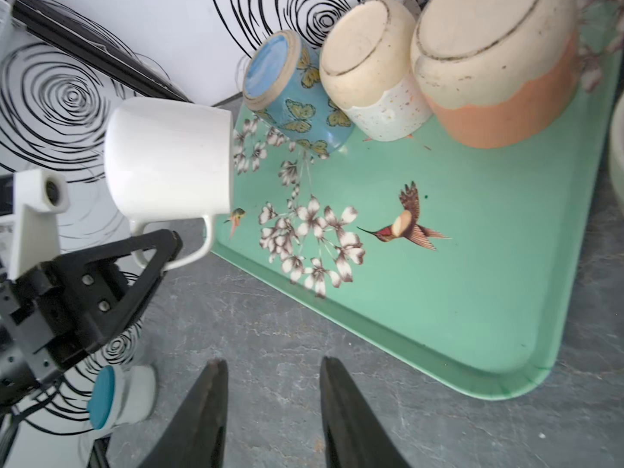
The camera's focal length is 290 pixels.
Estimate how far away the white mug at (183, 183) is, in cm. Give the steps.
Real size ≈ 7.9 cm
Opposite edges: (107, 184), (231, 183)
Size in pixels = √((231 − 107)² + (184 − 183)²) = 124 px
Distance from the camera = focal length × real size ÷ size in pixels = 290 × 7.9 ÷ 124 = 18.5 cm
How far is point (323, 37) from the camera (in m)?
0.45
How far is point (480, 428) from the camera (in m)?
0.20
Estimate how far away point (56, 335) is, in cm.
18.0
